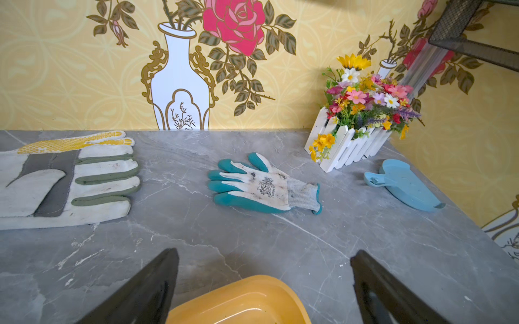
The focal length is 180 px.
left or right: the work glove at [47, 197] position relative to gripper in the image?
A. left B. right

A. left

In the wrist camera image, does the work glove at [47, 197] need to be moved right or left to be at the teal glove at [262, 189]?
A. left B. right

B. right

